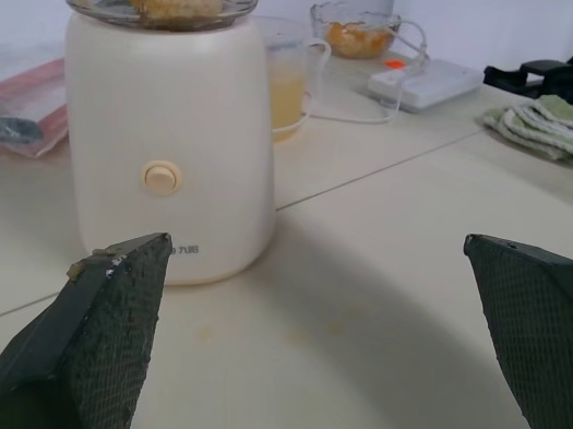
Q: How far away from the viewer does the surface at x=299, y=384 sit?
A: ~22 cm
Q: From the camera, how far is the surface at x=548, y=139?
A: ~47 cm
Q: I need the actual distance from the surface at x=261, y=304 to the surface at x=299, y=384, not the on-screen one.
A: ~6 cm
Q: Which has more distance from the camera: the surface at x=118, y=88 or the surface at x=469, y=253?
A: the surface at x=118, y=88
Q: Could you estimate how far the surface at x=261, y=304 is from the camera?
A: ~27 cm
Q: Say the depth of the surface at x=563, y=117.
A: ~54 cm
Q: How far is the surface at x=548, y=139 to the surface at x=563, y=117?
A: ~9 cm
